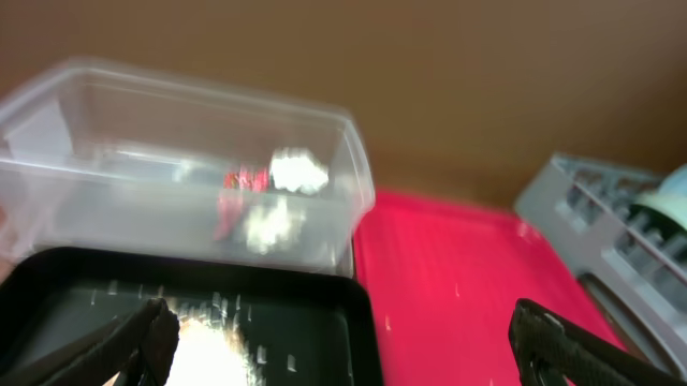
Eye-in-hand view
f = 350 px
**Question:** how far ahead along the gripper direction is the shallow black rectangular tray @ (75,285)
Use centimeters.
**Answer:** 14.9cm

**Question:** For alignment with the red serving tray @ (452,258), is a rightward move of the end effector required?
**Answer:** yes

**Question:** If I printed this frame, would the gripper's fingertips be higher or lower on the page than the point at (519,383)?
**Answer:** higher

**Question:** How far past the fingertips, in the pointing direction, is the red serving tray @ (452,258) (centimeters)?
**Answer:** 28.7cm

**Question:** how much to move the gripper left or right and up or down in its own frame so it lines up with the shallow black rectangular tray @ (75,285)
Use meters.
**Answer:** 0.220m to the left; 0.120m down

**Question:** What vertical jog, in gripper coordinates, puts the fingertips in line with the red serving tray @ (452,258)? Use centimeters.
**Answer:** 19.4cm down

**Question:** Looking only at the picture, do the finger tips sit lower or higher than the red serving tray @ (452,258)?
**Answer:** lower

